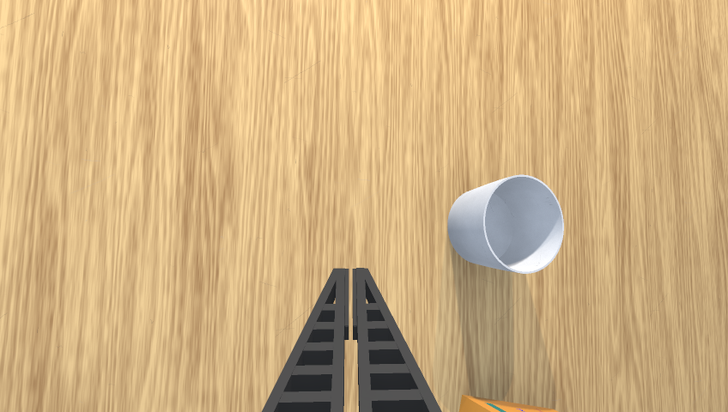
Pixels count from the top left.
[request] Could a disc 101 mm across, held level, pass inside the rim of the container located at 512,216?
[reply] nope
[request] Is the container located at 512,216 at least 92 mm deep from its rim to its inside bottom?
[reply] nope
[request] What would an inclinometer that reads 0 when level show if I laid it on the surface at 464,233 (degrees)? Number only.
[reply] 85
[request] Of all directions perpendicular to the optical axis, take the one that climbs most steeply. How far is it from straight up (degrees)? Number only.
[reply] 69
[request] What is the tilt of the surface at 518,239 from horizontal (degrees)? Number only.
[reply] 84
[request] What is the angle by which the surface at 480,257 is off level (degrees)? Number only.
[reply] 85
